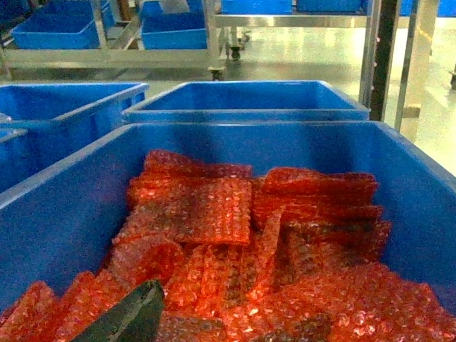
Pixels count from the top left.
Tell me how far the end effector's fingertips are from the bright blue bin at [48, 230]. -> approximately 30.2 centimeters
